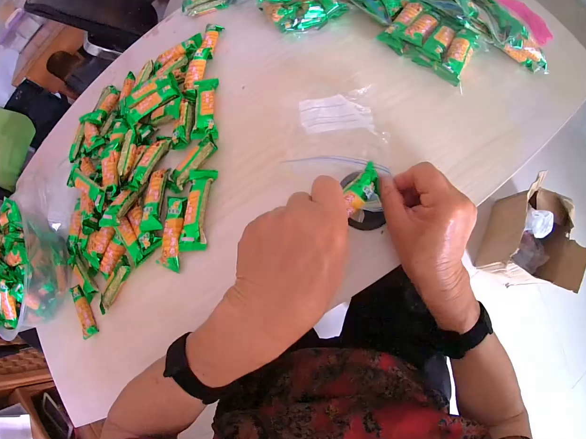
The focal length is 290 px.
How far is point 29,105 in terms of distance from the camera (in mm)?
987

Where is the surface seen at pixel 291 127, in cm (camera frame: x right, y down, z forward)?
(-0.1, -10.1, 30.6)

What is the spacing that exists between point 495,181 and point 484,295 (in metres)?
0.77

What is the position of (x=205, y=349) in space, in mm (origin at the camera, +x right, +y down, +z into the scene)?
(-60, 91, 182)

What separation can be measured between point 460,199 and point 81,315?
46.7 centimetres

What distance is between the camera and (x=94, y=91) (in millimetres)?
440

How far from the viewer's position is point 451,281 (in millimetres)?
223

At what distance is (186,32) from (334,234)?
467 mm

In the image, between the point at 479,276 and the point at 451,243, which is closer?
the point at 451,243

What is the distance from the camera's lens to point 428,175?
0.699ft

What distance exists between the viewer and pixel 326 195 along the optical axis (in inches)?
7.95

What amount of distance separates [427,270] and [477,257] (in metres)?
0.82

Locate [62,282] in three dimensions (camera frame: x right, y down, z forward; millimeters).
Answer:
(-348, 91, 328)

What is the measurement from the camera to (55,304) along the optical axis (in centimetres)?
32.3

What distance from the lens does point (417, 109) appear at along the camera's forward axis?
0.29 metres

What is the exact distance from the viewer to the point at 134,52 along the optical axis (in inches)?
17.28

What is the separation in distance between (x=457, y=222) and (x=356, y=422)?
19.5 cm

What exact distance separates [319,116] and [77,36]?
98.5cm

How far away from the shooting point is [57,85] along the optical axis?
0.82 meters
